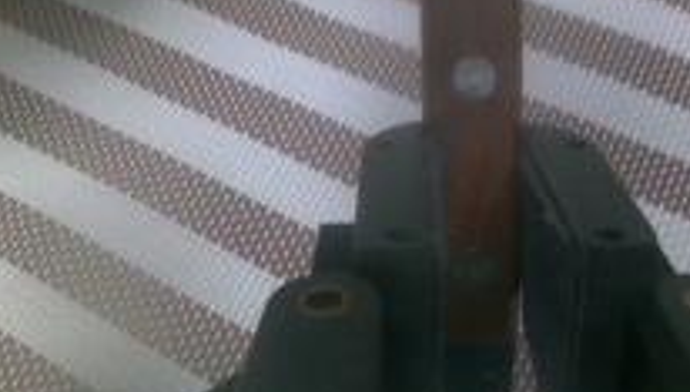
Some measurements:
Q: what's the real distance pixel (303, 125) to pixel (209, 128)
Report lengths in centimetres. Leave out the unit.
A: 2.0
Q: How far apart are pixel (139, 286) and pixel (423, 306) in real space, point to point, in centimetres? Leave out the unit.
A: 8.8
Q: Find the depth of pixel (423, 306). Report lengths in centimetres. Leave out the unit.
A: 7.2
Q: how far apart pixel (343, 85) and pixel (262, 145)
Report lengths in centimetres. Leave out the unit.
A: 2.1
Q: Given 9.8 cm, is pixel (209, 128) nearer the camera than that? Answer yes or no.
A: No.
